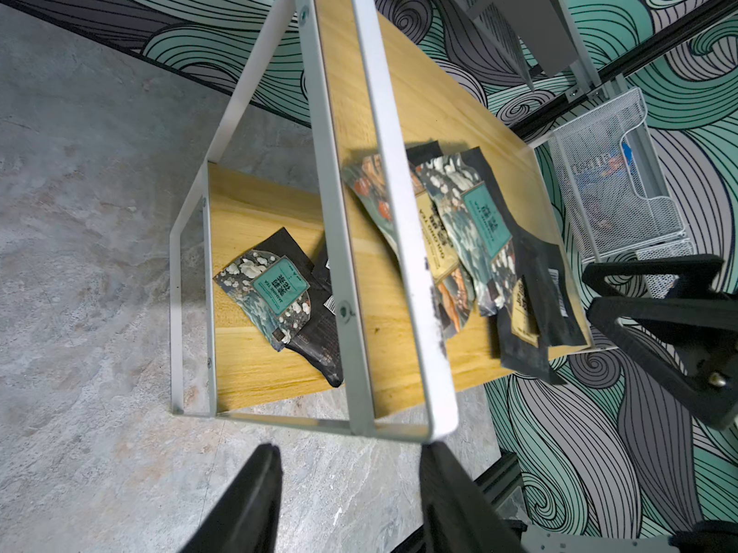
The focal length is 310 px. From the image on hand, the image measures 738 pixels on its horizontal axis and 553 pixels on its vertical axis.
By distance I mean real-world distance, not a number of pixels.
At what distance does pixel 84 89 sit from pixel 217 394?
39.5 centimetres

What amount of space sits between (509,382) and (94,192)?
90.2 centimetres

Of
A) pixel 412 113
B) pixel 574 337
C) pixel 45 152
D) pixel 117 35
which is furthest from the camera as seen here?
pixel 117 35

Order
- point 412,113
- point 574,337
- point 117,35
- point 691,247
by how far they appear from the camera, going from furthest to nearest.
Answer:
point 691,247
point 117,35
point 574,337
point 412,113

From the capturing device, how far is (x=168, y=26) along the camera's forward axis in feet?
1.35

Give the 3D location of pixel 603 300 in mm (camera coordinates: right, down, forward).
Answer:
(154, 15, 214)

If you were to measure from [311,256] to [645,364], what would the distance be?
0.26m

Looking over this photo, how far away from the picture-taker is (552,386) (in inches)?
29.88

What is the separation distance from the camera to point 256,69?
199mm

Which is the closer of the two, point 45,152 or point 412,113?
point 412,113

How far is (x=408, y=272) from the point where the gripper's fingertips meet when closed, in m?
0.06

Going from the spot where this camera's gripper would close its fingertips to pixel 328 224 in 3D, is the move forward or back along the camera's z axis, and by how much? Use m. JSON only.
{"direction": "forward", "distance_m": 0.027}

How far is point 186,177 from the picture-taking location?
413 millimetres

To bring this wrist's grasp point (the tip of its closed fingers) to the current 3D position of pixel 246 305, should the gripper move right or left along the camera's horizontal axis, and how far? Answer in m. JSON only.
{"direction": "left", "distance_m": 0.096}

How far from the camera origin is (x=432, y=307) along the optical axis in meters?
0.09

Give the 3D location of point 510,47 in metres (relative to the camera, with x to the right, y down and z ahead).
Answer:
(0.169, -0.259, 0.390)

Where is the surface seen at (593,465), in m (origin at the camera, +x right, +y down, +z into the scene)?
(0.487, 0.386, 0.700)

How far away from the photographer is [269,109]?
56.2cm

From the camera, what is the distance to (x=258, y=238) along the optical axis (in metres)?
0.28

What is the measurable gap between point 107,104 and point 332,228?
1.440ft

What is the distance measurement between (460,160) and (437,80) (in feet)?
0.20

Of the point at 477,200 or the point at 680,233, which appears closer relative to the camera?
the point at 477,200

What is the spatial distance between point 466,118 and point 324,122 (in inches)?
5.84

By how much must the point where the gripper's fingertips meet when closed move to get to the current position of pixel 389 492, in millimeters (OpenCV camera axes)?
(38, 276, 406)

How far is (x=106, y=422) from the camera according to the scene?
0.29 meters

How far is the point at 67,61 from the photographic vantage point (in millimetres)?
352
